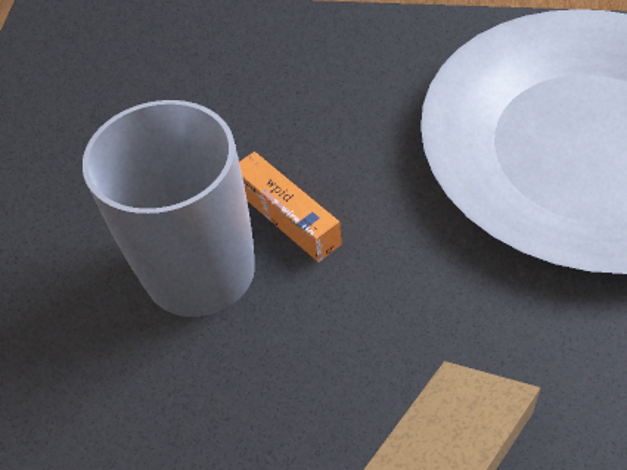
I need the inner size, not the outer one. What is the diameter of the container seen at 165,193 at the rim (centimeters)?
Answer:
7
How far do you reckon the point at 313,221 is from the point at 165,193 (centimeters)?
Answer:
9
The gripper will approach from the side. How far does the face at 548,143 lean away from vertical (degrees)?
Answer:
90
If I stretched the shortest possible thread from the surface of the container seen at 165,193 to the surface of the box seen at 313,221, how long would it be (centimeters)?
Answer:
2
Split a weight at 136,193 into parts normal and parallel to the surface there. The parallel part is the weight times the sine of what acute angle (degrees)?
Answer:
88
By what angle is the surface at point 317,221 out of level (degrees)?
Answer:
0
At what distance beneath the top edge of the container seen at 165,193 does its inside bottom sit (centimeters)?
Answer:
10
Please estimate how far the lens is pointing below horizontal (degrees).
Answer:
53
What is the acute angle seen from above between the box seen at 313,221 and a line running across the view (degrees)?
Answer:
48
